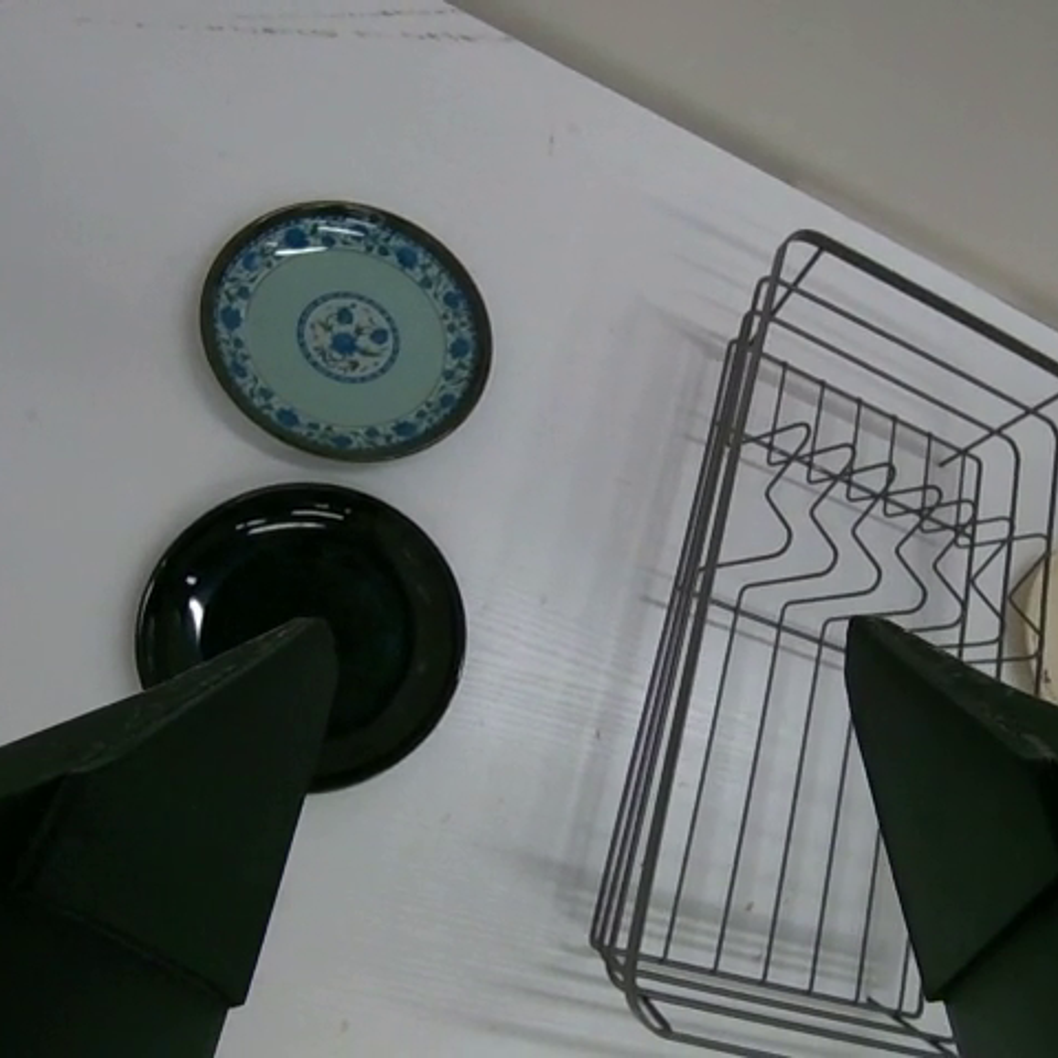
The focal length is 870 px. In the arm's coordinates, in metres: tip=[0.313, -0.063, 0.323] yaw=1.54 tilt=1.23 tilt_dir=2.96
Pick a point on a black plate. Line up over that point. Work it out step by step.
Black plate: at (285, 552)
Going straight down, the gripper lands at: (361, 751)
Gap right in the picture ≈ -0.045 m
Gap up in the picture ≈ 0.095 m
Picture right, in the arm's axes = (cos(yaw), sin(yaw)) = (cos(1.54), sin(1.54)) = (0.031, 1.000)
Picture up, in the arm's axes = (-sin(yaw), cos(yaw)) = (-1.000, 0.031)
Move = gap right · picture right + gap up · picture up = -0.045 · (0.031, 1.000) + 0.095 · (-1.000, 0.031) = (-0.096, -0.042) m
New position = tip + move = (0.313, -0.063) + (-0.096, -0.042) = (0.217, -0.105) m
Length of the move = √((-0.096)² + (-0.042)²) = 0.105 m
Lined up already (within 0.02 m)? 0.105 ≥ 0.02, so no
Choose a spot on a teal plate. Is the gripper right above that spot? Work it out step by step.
Teal plate: at (342, 325)
Going straight down, the gripper lands at: (361, 751)
Gap right in the picture ≈ -0.030 m
Gap up in the picture ≈ 0.224 m
Picture right, in the arm's axes = (cos(yaw), sin(yaw)) = (cos(1.54), sin(1.54)) = (0.031, 1.000)
Picture up, in the arm's axes = (-sin(yaw), cos(yaw)) = (-1.000, 0.031)
Move = gap right · picture right + gap up · picture up = -0.030 · (0.031, 1.000) + 0.224 · (-1.000, 0.031) = (-0.225, -0.023) m
New position = tip + move = (0.313, -0.063) + (-0.225, -0.023) = (0.088, -0.086) m
Length of the move = √((-0.225)² + (-0.023)²) = 0.226 m
Lined up (within 0.02 m)? 0.226 ≥ 0.02, so no
